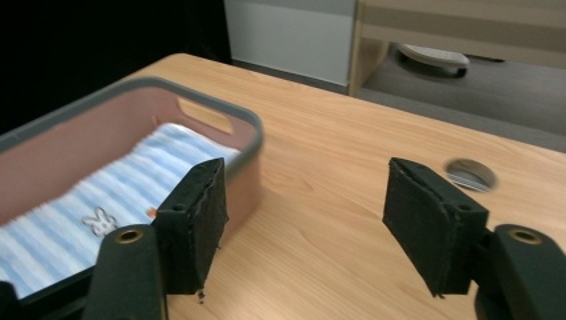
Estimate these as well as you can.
What is the depth value of the spot at (287, 243)?
A: 25.4 cm B: 49.3 cm
Answer: A
What depth would a depth sensor at the camera report for the spot at (171, 139)?
A: 66.0 cm B: 15.4 cm C: 31.9 cm
Answer: C
Which is further into the scene, the spot at (274, 119) or the spot at (72, 154)?
A: the spot at (72, 154) B: the spot at (274, 119)
Answer: B
How much distance separates the camera from the spot at (553, 184)?
A: 28.6 cm B: 51.5 cm
Answer: A
is the spot at (178, 239) more distant from the lens than the spot at (242, 62)
A: Yes B: No
Answer: B
